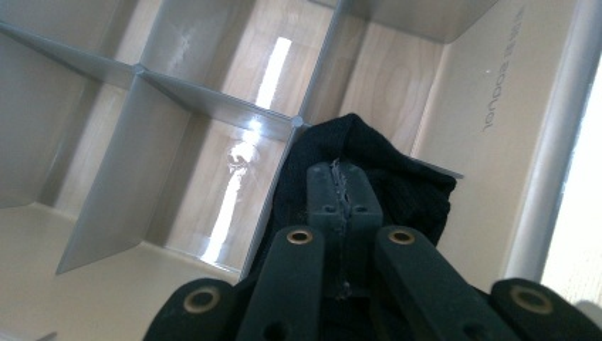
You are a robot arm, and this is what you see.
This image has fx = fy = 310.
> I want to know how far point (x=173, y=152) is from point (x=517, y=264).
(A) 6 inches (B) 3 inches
A
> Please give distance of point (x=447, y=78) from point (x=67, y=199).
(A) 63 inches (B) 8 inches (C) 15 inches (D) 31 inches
B
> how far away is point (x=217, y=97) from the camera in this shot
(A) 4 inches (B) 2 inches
A
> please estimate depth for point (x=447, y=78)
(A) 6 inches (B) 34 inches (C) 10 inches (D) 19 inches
A
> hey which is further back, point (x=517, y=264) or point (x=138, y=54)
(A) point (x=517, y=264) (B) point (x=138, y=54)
B
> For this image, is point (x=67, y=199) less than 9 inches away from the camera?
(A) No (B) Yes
B
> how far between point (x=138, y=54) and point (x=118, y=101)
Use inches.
1 inch.
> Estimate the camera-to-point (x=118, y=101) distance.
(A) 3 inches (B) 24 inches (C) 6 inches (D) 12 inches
C
